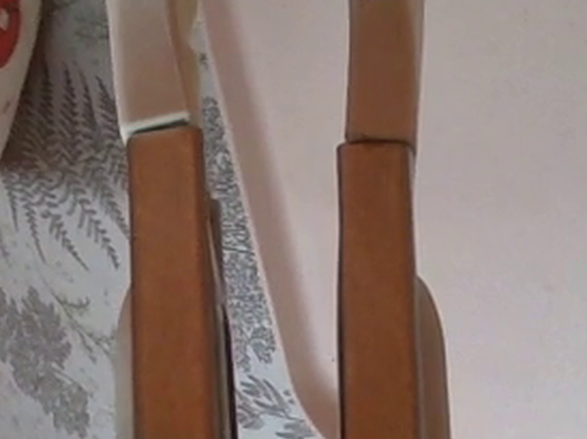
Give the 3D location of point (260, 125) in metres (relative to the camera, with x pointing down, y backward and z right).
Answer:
(-0.031, -0.289, -0.011)

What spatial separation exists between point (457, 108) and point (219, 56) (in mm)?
89

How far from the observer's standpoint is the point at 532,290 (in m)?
0.230

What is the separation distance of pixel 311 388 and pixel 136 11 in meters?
0.226

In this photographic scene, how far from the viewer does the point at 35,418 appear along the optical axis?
506 millimetres

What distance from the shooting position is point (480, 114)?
230mm

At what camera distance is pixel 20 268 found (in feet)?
1.523

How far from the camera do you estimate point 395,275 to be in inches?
3.08

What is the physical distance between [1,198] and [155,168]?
0.403m

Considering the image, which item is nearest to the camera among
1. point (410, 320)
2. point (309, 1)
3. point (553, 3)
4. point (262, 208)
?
point (410, 320)

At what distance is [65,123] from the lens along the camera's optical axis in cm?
38.9

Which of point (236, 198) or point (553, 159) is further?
point (236, 198)

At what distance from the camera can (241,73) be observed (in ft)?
0.944

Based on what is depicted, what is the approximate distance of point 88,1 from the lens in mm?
352

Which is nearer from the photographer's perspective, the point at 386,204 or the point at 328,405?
the point at 386,204

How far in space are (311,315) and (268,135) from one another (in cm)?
6.4

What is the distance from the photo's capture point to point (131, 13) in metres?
0.087

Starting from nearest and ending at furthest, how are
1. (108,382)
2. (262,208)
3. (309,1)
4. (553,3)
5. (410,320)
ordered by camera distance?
(410,320), (553,3), (309,1), (262,208), (108,382)

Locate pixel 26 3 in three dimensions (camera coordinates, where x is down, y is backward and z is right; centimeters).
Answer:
(-8.1, -32.9, -10.2)

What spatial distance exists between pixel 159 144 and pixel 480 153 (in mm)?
163

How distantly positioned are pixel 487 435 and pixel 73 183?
0.766ft

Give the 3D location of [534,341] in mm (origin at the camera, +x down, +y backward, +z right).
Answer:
(34, -233, 68)

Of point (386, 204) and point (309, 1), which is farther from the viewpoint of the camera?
point (309, 1)
